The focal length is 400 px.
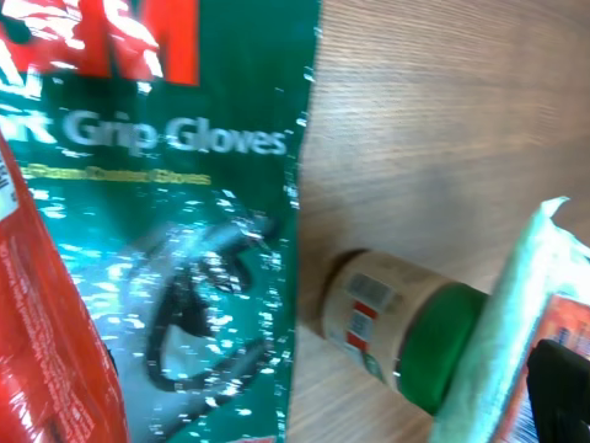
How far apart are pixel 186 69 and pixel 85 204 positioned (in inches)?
1.97

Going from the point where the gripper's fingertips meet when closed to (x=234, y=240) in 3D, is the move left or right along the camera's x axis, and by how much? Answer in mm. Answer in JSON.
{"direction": "left", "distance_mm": 27}

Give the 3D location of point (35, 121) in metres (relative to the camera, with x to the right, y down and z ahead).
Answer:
(-0.070, -0.027, 0.112)

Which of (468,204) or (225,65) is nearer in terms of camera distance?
(225,65)

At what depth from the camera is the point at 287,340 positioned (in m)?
0.164

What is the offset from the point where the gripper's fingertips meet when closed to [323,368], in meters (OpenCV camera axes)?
(0.012, 0.058, 0.153)

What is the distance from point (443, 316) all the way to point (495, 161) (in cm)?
17.8

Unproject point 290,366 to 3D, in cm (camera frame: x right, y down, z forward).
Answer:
(-0.2, 6.2, 17.1)

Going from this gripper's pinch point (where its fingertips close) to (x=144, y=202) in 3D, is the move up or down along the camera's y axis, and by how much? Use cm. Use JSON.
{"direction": "up", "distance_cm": 4.0}

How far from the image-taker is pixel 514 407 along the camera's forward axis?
5.95 inches

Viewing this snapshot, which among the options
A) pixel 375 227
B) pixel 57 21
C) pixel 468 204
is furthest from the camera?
pixel 468 204

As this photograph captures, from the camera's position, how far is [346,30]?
0.629 ft

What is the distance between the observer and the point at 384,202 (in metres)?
0.240

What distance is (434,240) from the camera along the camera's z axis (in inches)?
11.06

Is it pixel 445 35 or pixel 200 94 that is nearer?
pixel 200 94

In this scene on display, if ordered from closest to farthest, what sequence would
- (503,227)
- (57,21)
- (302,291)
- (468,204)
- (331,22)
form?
(57,21) → (331,22) → (302,291) → (468,204) → (503,227)

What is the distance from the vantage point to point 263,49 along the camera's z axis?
127mm

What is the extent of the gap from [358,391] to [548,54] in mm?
304

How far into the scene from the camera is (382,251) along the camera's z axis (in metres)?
0.241

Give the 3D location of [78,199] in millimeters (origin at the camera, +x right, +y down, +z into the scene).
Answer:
(-63, -6, 122)

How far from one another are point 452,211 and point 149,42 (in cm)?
23.5

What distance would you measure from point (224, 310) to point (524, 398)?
0.122m

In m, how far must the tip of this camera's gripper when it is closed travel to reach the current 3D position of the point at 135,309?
0.073

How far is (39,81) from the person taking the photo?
0.109 m

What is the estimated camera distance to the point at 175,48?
4.61 inches

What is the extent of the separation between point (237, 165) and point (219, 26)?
42 mm

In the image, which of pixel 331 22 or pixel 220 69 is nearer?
pixel 220 69
